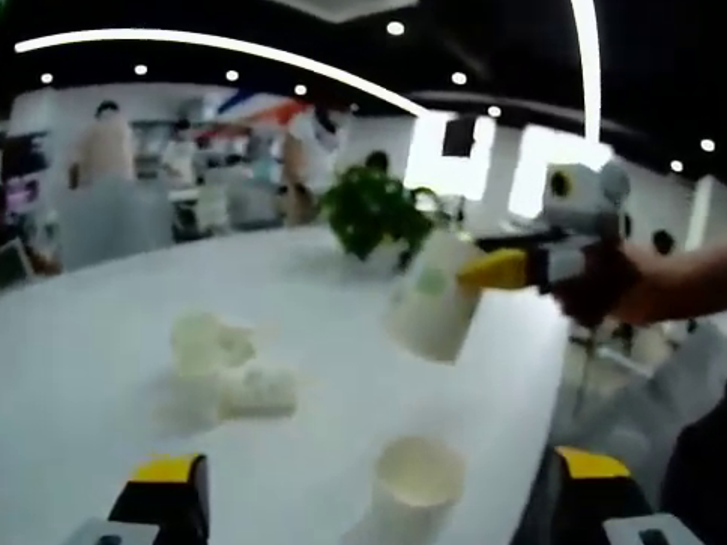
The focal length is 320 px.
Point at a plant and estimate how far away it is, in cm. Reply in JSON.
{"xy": [370, 207], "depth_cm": 75.6}
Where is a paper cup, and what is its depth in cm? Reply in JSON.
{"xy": [433, 311], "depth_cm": 21.6}
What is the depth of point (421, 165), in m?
5.406
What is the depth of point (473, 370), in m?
0.541
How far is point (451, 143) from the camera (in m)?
2.060
